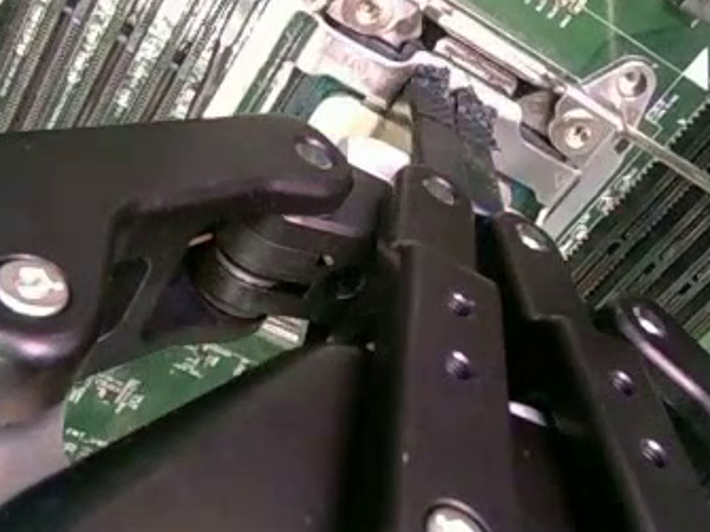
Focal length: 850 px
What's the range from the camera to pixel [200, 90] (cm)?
15.5 cm
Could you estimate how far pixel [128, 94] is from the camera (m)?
0.155 m
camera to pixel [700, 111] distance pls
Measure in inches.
6.3 in
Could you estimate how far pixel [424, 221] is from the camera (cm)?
11.1 cm
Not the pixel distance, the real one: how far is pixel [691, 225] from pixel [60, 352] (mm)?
142 mm
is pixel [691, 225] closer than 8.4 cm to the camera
No
